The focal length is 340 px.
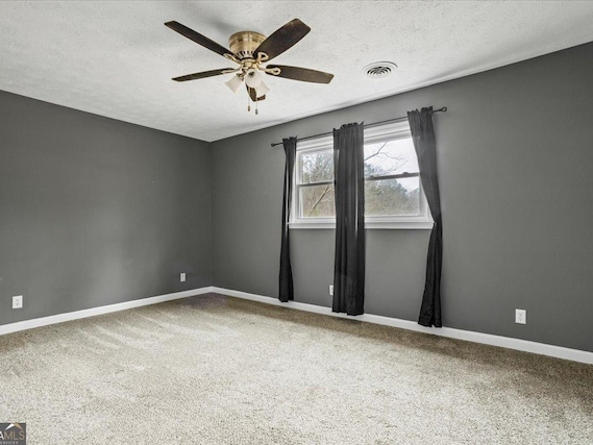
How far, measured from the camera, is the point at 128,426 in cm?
188

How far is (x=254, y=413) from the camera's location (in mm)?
2030

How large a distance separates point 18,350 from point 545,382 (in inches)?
167

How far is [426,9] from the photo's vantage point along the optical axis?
2314mm

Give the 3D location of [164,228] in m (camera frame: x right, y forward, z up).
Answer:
(-1.97, 5.10, -0.09)

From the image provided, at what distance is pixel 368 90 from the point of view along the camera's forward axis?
12.0 feet

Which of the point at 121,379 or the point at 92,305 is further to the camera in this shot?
the point at 92,305

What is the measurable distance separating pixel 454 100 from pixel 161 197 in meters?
4.02

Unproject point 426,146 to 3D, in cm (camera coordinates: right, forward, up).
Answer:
(131, 348, 76)

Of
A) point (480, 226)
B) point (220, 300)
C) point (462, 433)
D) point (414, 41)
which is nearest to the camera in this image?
point (462, 433)

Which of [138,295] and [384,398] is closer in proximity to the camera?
[384,398]

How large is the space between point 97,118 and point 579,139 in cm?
513

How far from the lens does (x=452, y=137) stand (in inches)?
134

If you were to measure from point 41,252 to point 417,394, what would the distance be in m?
4.08

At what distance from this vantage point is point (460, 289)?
3.32 meters

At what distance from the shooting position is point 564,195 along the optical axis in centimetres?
284

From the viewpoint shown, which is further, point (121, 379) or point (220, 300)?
point (220, 300)

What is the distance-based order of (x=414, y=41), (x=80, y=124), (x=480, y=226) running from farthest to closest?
(x=80, y=124), (x=480, y=226), (x=414, y=41)

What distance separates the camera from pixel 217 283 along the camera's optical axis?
18.6 ft

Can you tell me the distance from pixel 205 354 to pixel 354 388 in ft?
4.35

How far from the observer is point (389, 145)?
3.91 m

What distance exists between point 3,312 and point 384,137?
14.7 feet

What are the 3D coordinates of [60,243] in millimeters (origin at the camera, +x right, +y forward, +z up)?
(-2775, 4025, -246)
